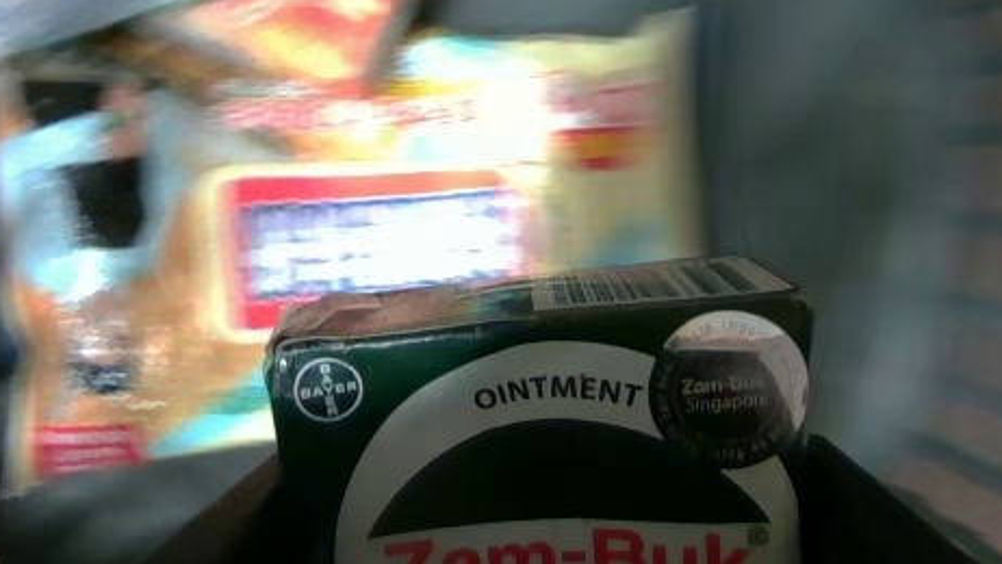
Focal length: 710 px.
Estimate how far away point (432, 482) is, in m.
0.070
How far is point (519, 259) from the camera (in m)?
0.214
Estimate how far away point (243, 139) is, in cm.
19.5
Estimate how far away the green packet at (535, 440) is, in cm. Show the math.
Actual size: about 5.3 cm
Edges: (278, 440), (803, 440)
Size in pixels = 803 - 278 = 525 px
Distance = focal length * actual size / size in pixels = 710 * 5.3 / 525 = 7.2 cm
